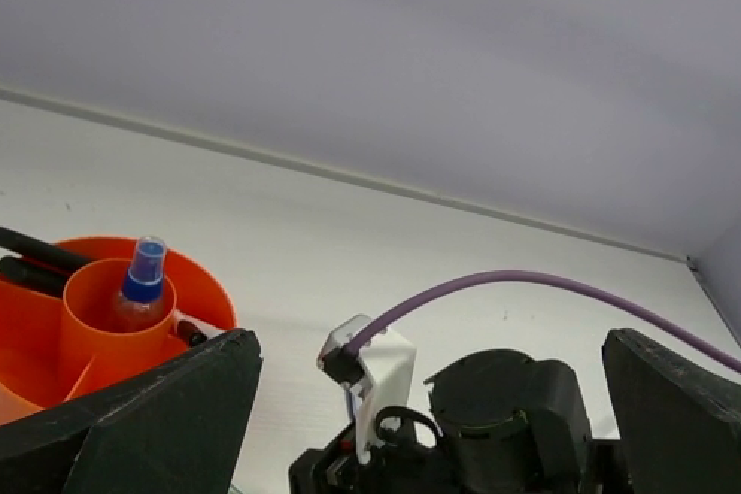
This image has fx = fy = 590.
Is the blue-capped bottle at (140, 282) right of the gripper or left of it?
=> left
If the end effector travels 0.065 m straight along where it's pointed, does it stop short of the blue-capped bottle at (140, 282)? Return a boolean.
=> True
